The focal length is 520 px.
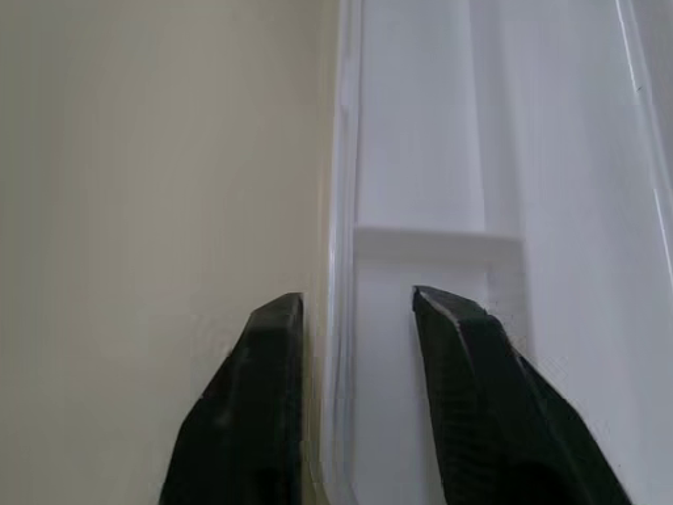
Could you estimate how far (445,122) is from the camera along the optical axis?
0.437 feet

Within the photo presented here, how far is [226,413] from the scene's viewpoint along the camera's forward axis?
0.066 meters

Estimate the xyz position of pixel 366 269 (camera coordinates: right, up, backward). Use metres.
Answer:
(0.006, -0.004, -0.113)

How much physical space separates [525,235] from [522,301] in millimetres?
16

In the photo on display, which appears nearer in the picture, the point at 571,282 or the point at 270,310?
the point at 270,310

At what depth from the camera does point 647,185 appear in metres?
0.131

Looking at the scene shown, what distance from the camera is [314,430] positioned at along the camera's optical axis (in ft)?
0.299

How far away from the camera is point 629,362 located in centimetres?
11.6

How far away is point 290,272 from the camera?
11.5 centimetres

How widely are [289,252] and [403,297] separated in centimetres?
2.8

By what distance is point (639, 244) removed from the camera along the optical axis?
125mm

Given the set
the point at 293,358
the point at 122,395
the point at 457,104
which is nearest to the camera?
the point at 293,358

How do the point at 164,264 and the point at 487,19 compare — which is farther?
the point at 487,19

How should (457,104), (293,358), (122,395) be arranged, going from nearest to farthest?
(293,358)
(122,395)
(457,104)

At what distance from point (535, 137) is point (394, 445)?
8.7cm

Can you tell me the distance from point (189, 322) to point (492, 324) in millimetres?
64

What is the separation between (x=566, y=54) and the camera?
0.475 ft

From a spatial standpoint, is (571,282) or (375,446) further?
(571,282)

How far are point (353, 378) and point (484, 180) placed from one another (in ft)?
0.203

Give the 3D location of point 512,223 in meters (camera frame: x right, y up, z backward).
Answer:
(0.042, 0.007, -0.125)

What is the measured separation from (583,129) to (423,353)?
0.269 feet

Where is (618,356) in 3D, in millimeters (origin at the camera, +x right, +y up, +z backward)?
(62, -23, -116)

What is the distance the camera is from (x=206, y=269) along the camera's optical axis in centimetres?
11.5
